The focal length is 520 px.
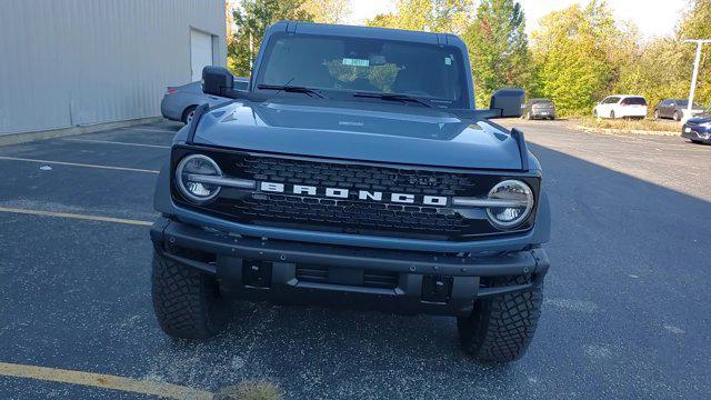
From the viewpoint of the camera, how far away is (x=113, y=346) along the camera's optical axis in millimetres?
2938

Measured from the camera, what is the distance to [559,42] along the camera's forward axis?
148 ft

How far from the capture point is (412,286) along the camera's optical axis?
2.31 metres

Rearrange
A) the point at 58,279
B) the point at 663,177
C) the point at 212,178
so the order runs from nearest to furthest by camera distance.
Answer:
the point at 212,178 < the point at 58,279 < the point at 663,177

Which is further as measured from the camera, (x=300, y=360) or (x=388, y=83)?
(x=388, y=83)

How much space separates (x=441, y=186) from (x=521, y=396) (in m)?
1.25

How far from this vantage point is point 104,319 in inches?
128

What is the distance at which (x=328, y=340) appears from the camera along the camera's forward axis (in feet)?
10.3

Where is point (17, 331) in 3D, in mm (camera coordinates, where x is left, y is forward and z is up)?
(1976, 3023, -769)

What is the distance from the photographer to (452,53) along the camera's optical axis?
4.02m

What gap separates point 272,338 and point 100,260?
1.94 meters

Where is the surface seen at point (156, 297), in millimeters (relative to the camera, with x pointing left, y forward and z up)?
(1057, 2744, -515)

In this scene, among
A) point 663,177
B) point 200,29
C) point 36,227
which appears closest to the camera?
point 36,227

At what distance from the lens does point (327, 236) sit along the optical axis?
2318 mm

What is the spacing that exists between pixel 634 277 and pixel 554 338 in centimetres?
178

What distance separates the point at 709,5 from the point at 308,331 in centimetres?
4051

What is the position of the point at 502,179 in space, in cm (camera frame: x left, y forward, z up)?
(-67, 237, 9)

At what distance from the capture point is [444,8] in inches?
1710

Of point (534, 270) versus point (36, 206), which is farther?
point (36, 206)

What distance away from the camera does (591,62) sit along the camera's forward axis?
138ft

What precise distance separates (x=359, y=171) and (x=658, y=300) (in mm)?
3188

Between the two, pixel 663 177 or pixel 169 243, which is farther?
pixel 663 177

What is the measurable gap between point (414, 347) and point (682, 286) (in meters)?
2.87
